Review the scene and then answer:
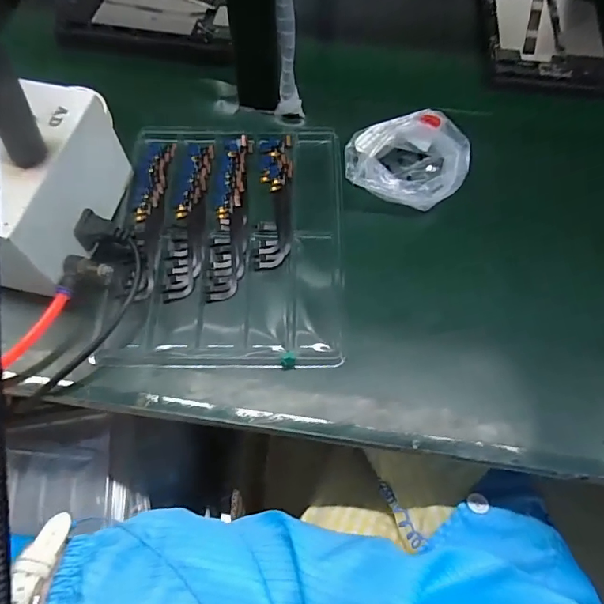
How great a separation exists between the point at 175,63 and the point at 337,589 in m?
0.572

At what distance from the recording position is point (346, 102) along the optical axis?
45.73 inches

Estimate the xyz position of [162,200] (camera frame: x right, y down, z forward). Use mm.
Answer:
(-143, -104, 475)

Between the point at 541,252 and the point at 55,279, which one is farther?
the point at 541,252

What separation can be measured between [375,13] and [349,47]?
8.9 centimetres

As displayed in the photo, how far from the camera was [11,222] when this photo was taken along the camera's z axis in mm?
345

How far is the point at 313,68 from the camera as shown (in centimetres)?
114.0

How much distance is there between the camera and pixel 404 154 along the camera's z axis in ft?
1.670

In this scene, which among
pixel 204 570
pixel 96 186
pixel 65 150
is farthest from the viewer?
pixel 96 186

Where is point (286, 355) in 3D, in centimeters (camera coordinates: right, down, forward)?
(-1.3, 4.6, 39.7)

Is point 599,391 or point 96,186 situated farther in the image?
point 599,391

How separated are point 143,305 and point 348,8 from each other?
94.8cm

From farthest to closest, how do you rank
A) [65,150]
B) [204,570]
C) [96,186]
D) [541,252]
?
[541,252] → [96,186] → [65,150] → [204,570]

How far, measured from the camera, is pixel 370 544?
27.9 centimetres

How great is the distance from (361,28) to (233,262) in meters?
0.885

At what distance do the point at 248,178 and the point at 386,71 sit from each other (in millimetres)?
782

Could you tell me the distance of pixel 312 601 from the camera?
0.261 meters

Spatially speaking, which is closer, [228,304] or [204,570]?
[204,570]

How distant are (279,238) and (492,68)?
355 millimetres

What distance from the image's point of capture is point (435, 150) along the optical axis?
49.8 centimetres

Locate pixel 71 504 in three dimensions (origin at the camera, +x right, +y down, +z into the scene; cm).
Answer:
(-26.9, 23.6, 54.0)

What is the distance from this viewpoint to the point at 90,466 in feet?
1.812

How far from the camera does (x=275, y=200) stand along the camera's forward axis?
1.541 feet
